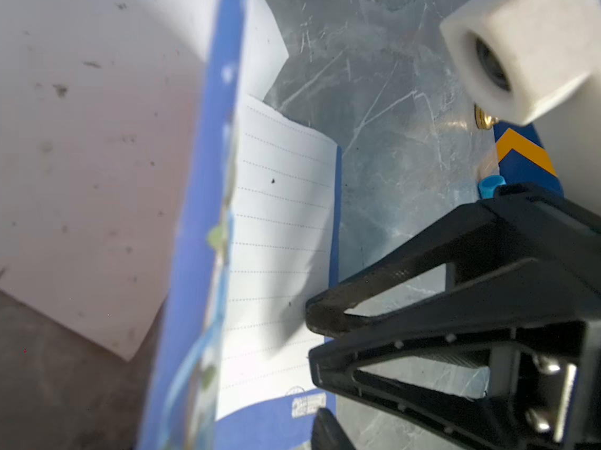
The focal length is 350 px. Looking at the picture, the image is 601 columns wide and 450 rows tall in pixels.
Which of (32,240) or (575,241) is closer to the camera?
(32,240)

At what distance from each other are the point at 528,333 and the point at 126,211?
0.118 m

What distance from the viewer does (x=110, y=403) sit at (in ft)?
0.283

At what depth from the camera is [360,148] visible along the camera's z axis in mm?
198

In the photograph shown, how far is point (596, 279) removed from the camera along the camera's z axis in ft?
0.364

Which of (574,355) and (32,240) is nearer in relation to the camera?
(32,240)

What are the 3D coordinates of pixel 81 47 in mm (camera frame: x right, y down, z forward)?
(-55, -42, 81)

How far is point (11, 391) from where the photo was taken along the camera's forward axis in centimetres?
6.9

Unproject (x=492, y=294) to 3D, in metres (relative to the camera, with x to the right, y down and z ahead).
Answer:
(0.057, 0.020, 0.119)

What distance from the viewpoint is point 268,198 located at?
13.7 centimetres

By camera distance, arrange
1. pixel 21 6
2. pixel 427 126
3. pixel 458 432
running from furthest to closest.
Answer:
pixel 427 126 > pixel 458 432 > pixel 21 6

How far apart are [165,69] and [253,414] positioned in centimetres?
11.5

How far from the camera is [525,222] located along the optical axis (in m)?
0.142

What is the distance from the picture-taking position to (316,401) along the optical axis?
0.529 feet

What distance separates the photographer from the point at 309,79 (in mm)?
163

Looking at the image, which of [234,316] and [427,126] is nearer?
[234,316]

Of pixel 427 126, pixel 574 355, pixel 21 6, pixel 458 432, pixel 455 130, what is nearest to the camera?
pixel 21 6

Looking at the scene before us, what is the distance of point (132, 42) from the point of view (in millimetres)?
92

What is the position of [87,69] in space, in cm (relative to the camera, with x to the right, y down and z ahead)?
(-5.4, -3.7, 8.2)

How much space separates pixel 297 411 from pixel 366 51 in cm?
17.8

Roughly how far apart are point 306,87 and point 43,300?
129 millimetres

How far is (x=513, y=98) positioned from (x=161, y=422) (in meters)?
0.123

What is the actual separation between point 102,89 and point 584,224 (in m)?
0.158
